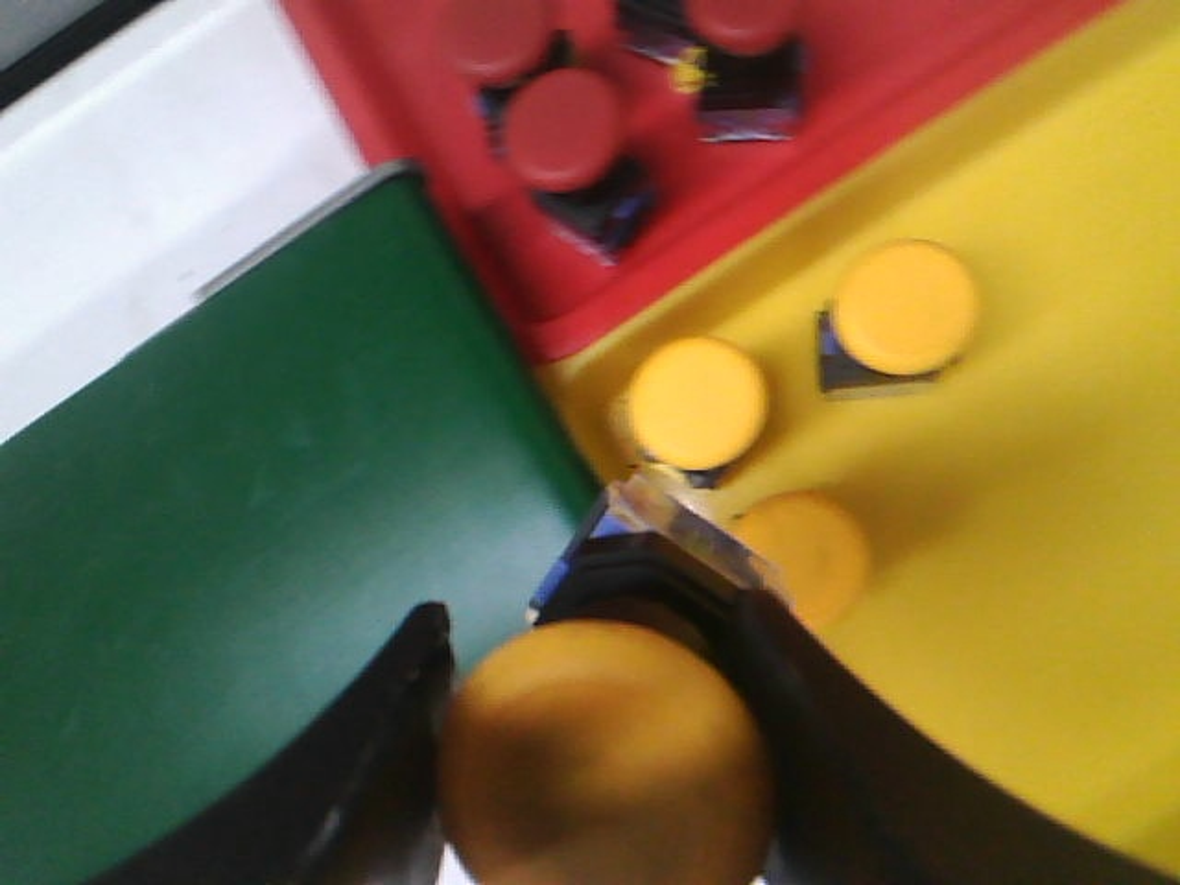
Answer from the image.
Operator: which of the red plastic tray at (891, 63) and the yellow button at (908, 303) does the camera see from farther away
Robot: I think the red plastic tray.
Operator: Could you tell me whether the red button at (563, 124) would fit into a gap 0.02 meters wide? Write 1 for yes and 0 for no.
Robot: 0
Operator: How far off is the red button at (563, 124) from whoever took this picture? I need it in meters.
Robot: 0.267 meters or so.
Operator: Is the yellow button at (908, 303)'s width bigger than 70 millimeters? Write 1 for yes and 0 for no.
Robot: 0
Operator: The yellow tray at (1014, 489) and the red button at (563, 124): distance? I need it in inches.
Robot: Estimated: 7.4 inches.
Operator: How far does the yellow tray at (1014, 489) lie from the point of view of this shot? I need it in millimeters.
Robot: The camera is 302 millimeters from the yellow tray at (1014, 489).
